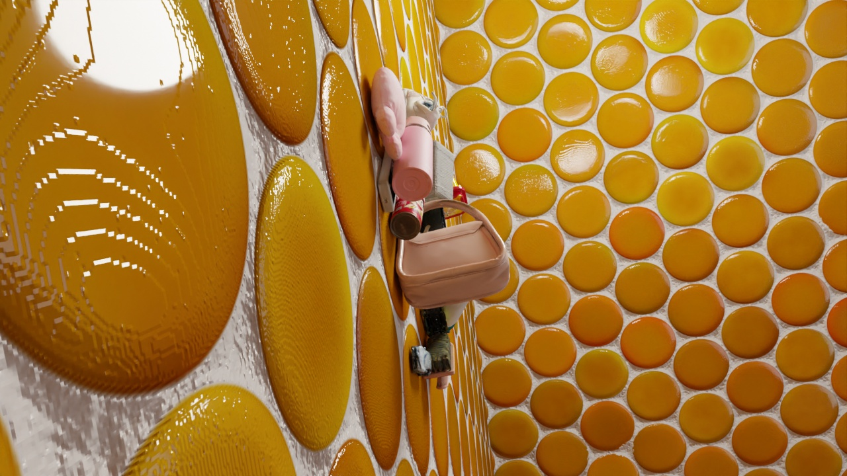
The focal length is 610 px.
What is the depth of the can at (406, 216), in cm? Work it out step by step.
Opposite edges: (403, 199), (403, 239)
Actual span across the line of sight ~ 7.2 cm
Apparent span = 239 - 199 = 40 px
Depth = focal length * actual span / apparent span = 610 * 7.2 / 40 = 109.8 cm
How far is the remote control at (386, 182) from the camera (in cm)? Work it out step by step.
Opposite edges: (385, 153), (391, 212)
Actual span across the line of sight ~ 10.1 cm
Apparent span = sqrt((391 - 385)**2 + (212 - 153)**2) = 59 px
Depth = focal length * actual span / apparent span = 610 * 10.1 / 59 = 104.4 cm
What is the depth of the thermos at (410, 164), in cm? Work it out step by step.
Opposite edges: (413, 116), (412, 201)
Actual span across the line of sight ~ 14.7 cm
Apparent span = sqrt((413 - 412)**2 + (201 - 116)**2) = 85 px
Depth = focal length * actual span / apparent span = 610 * 14.7 / 85 = 105.5 cm
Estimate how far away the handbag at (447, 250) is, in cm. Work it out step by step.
Opposite edges: (396, 259), (509, 259)
Actual span across the line of sight ~ 20.4 cm
Apparent span = 509 - 396 = 113 px
Depth = focal length * actual span / apparent span = 610 * 20.4 / 113 = 110.1 cm
